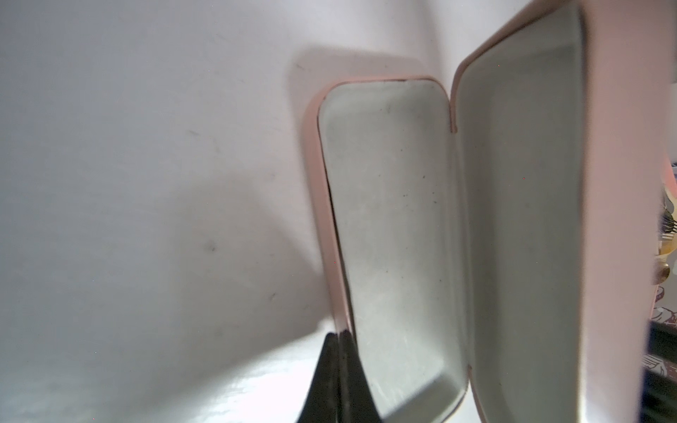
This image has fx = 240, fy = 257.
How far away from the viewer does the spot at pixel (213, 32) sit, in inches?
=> 2.8 inches
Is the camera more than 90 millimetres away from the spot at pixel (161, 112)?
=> no
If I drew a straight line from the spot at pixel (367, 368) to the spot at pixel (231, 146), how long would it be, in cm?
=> 10.3 centimetres
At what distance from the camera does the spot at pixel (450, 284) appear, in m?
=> 0.128 metres
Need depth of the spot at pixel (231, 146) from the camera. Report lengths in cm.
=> 7.7 centimetres
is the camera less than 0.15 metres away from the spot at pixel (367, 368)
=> yes
